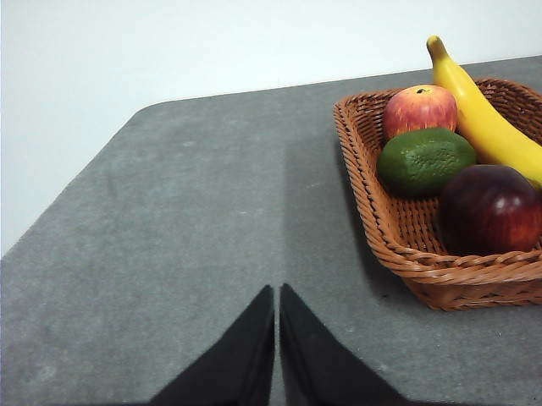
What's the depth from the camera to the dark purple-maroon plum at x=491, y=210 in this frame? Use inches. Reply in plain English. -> The distance between the lens and the dark purple-maroon plum at x=491, y=210 is 9.3 in.
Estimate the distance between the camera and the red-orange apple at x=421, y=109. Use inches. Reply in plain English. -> Judging by eye, the red-orange apple at x=421, y=109 is 13.9 in from the camera.
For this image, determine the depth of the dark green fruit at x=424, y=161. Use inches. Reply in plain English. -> Along the camera's viewing axis, the dark green fruit at x=424, y=161 is 12.2 in out.
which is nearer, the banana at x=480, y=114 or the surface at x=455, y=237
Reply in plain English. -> Between the banana at x=480, y=114 and the surface at x=455, y=237, the one closer to the camera is the surface at x=455, y=237.
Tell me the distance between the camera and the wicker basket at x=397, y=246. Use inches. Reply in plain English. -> The estimated depth of the wicker basket at x=397, y=246 from the camera is 8.4 in.
